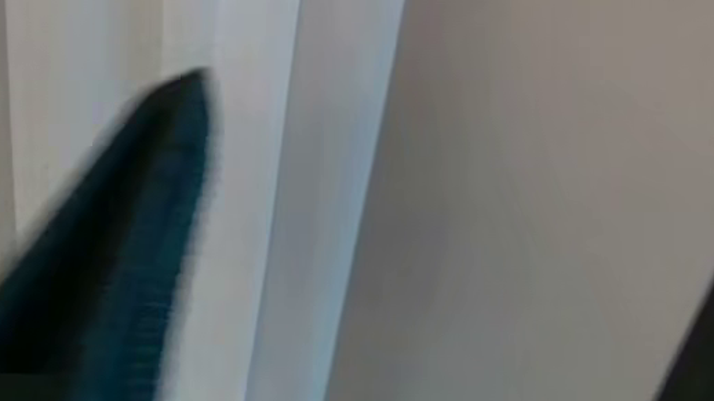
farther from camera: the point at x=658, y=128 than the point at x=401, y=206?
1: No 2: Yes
1
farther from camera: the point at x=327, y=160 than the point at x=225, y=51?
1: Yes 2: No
1
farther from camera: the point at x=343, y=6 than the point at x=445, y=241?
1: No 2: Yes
1
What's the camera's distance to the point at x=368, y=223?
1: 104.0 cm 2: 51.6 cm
2
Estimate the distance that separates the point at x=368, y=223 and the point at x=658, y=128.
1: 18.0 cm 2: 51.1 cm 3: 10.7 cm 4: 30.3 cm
1
